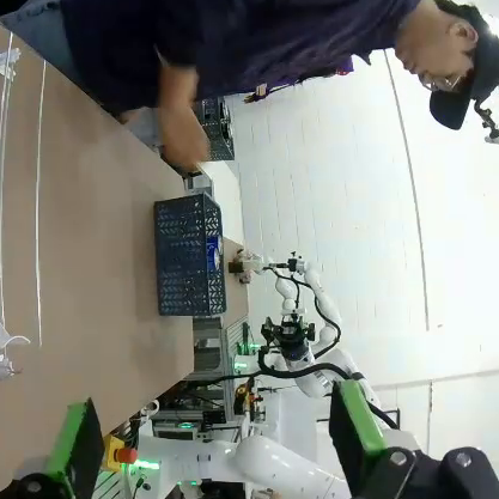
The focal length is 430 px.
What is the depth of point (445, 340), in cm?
396.4
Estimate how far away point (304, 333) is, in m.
1.190
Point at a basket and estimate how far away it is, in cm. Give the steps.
Location: (189, 225)
Edges: (186, 196), (193, 315)
Span in the image = √((193 - 186)² + (315 - 196)²) = 119 px
Actual span ≈ 27.2 cm
Distance from the camera = focal length × actual span / span in the image = 430 × 27.2 / 119 = 98.3 cm
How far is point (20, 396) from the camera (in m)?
0.483
